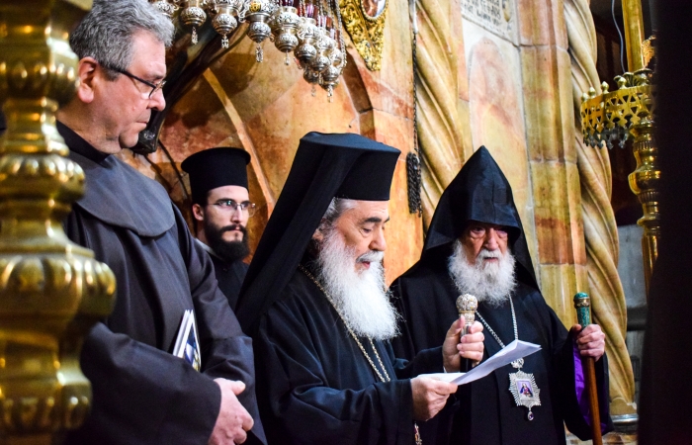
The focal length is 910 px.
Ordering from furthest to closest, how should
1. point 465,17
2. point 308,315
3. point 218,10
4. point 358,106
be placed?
point 465,17, point 358,106, point 218,10, point 308,315

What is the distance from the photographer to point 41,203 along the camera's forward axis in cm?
112

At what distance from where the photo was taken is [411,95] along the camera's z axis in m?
5.91

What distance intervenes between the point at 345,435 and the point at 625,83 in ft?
7.42

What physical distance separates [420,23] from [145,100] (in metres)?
3.79

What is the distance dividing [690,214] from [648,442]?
209 mm

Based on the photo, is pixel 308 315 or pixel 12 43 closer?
pixel 12 43

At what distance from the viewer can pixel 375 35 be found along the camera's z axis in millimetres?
5598

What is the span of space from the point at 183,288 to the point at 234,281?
7.03 feet

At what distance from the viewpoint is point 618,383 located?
760 centimetres

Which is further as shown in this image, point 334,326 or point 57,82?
point 334,326

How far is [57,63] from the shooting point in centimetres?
115

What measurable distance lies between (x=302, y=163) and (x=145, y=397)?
1.47 meters

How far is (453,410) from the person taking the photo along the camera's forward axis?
141 inches

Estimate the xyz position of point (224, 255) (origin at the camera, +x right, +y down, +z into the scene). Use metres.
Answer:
(-0.64, 0.18, 4.86)

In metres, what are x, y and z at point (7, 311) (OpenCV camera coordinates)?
(-0.40, 0.10, 1.07)

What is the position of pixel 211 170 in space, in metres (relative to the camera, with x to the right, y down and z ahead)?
(-0.72, -0.28, 4.89)

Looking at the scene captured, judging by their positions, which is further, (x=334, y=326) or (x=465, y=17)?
(x=465, y=17)

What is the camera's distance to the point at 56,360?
43.6 inches

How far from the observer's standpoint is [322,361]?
3328 millimetres

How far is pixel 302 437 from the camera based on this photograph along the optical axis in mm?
3064

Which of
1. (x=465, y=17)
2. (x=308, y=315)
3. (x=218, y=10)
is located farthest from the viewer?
(x=465, y=17)

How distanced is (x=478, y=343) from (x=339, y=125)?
93.7 inches
